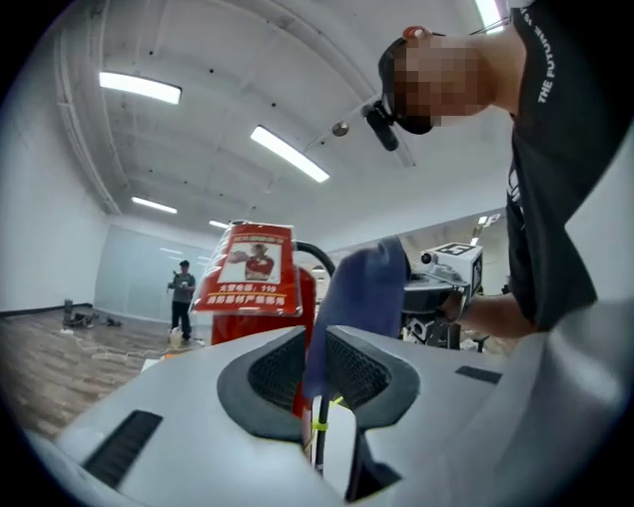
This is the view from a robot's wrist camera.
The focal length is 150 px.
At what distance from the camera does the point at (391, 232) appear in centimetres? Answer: 253 cm
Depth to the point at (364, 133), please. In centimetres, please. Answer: 210 cm
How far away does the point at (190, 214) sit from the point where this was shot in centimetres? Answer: 408 cm
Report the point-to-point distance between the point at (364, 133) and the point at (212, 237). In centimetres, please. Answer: 524 cm
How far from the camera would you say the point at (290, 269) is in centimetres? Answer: 15 cm
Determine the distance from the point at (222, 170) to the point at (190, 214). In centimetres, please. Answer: 233 cm
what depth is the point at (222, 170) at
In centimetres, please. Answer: 299 cm
